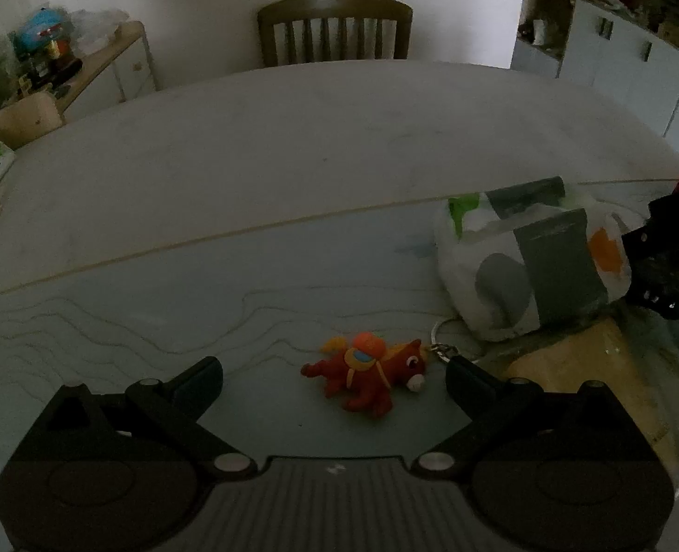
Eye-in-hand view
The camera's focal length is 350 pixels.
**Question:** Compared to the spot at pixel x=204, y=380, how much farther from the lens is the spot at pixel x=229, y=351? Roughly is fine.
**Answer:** The spot at pixel x=229, y=351 is more remote from the camera than the spot at pixel x=204, y=380 by 4 cm.

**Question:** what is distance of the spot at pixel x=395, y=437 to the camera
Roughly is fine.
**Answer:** Seen from the camera, the spot at pixel x=395, y=437 lies at a depth of 14 cm.

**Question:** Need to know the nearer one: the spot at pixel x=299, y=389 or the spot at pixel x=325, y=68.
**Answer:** Of the spot at pixel x=299, y=389 and the spot at pixel x=325, y=68, the shallower in depth is the spot at pixel x=299, y=389.

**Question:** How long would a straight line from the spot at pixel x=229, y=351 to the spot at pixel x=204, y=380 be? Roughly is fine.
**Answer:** A straight line from the spot at pixel x=229, y=351 to the spot at pixel x=204, y=380 would be 4 cm long.

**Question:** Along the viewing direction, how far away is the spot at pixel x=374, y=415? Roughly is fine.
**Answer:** From the lens, the spot at pixel x=374, y=415 is about 14 cm away.

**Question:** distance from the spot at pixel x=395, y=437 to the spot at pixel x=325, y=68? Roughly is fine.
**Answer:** The real-world distance between the spot at pixel x=395, y=437 and the spot at pixel x=325, y=68 is approximately 43 cm.

